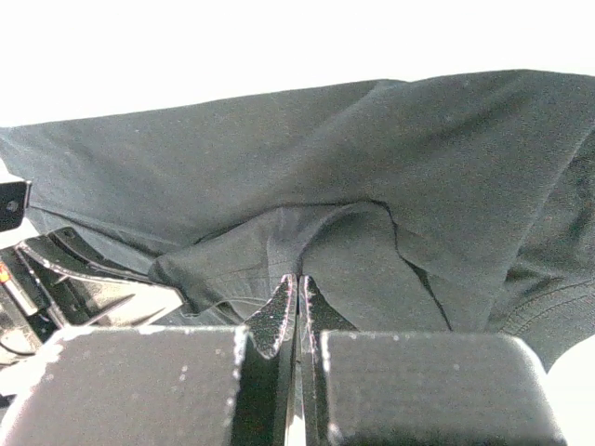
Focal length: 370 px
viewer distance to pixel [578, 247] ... 14.4 cm
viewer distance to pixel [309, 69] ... 19.6 cm
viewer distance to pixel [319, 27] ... 18.3 cm
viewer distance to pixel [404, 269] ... 19.7 cm
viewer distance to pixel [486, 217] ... 15.8 cm
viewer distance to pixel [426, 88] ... 15.1 cm
